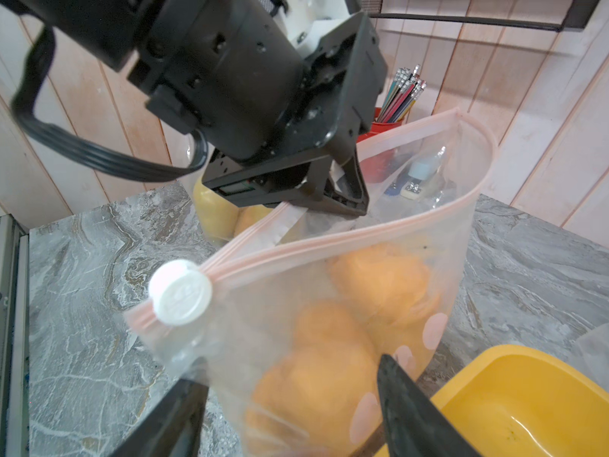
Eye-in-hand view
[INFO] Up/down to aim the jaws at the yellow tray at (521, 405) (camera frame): Down.
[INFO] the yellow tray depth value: 0.219 m.
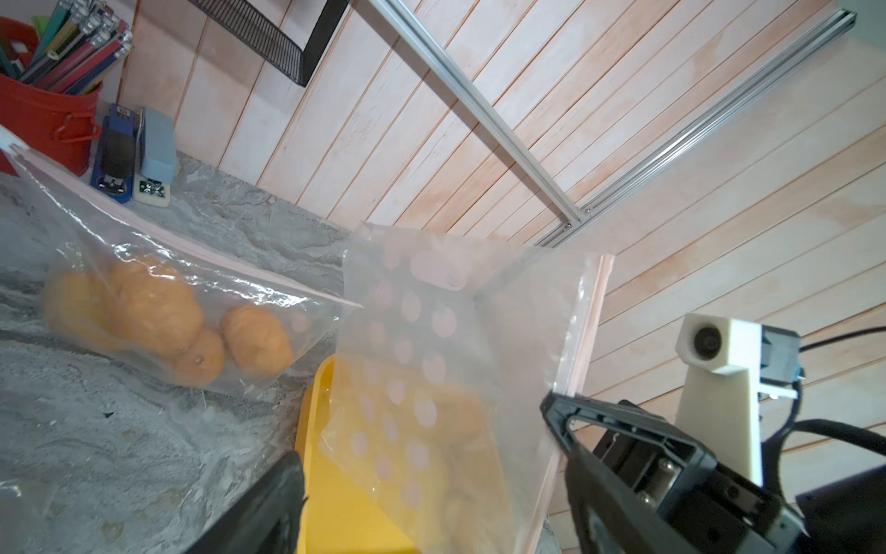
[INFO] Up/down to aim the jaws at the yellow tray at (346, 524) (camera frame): Down.
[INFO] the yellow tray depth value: 0.373 m.
